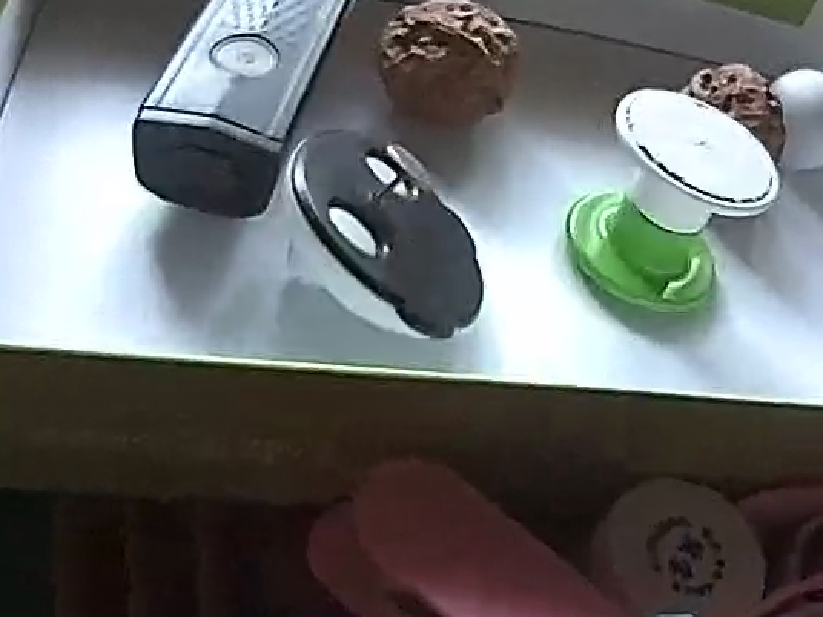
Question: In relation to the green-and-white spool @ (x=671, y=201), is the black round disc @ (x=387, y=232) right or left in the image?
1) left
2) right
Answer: 1

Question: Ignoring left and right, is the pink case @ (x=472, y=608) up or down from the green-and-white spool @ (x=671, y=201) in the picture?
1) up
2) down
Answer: 2

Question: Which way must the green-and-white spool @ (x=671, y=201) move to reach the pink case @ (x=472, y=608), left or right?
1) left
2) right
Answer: 1

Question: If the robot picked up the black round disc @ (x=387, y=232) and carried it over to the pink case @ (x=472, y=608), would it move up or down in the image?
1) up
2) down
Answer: 2

